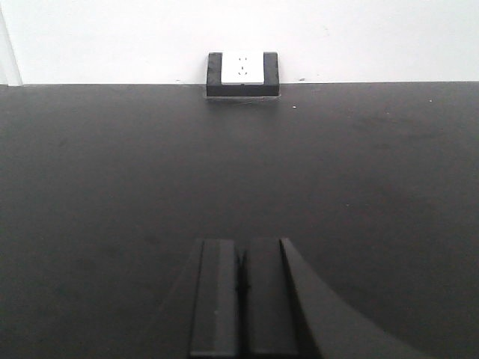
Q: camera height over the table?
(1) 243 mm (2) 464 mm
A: (1)
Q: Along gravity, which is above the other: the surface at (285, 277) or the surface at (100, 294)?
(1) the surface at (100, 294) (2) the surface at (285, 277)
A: (2)
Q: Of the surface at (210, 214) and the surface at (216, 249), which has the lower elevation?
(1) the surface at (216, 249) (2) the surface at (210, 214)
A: (2)
